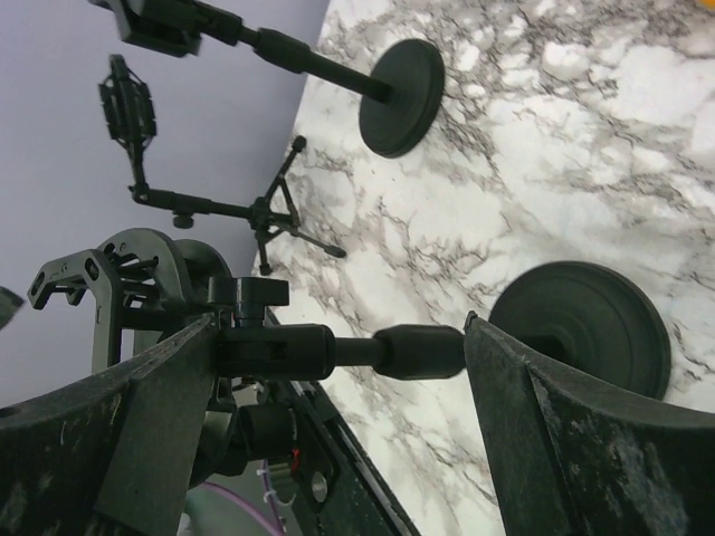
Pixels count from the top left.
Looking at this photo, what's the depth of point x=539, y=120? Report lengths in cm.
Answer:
30.1 cm
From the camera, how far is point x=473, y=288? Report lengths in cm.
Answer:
33.4 cm
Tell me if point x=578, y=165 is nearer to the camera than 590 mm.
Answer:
Yes
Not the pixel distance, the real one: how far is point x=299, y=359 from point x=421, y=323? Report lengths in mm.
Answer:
241 mm
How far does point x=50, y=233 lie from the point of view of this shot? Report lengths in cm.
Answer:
56.6 cm
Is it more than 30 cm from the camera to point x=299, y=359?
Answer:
No
